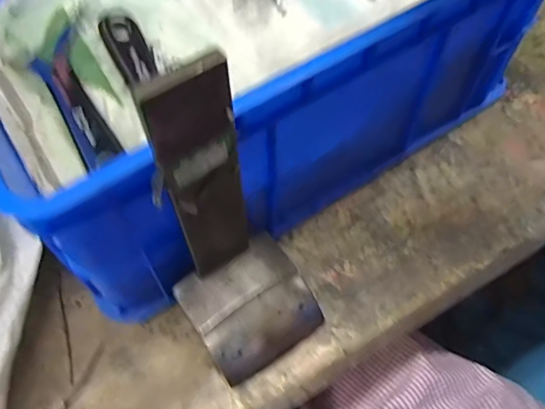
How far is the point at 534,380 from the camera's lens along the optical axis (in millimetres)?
1199

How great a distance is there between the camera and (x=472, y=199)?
1.630 feet

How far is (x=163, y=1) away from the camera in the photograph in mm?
468

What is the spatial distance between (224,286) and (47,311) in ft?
0.582

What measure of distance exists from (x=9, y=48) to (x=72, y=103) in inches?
4.51

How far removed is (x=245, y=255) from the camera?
0.414m

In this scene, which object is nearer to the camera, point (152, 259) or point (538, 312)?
point (152, 259)

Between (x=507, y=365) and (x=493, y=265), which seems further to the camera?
(x=507, y=365)

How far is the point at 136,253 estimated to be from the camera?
14.00 inches

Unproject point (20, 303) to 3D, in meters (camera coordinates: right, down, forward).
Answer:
(-0.214, 0.084, 0.406)

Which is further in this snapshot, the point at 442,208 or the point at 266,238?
the point at 442,208

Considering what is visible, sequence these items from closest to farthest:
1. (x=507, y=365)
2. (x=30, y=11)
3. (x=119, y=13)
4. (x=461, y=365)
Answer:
(x=119, y=13) < (x=30, y=11) < (x=461, y=365) < (x=507, y=365)

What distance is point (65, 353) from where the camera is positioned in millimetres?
424

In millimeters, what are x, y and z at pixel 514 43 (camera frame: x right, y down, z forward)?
(233, -156, 477)

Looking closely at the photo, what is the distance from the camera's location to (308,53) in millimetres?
438

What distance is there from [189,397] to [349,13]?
37.6 cm

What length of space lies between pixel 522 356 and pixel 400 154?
3.137 ft

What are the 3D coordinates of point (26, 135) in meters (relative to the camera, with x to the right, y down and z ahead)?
(-0.205, -0.058, 0.399)

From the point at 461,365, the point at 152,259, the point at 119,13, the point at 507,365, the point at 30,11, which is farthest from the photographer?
the point at 507,365

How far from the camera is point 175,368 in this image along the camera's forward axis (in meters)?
0.415

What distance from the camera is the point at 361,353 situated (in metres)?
0.428

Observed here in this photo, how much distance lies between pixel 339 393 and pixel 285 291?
17.6 centimetres

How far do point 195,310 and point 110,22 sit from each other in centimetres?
26.2
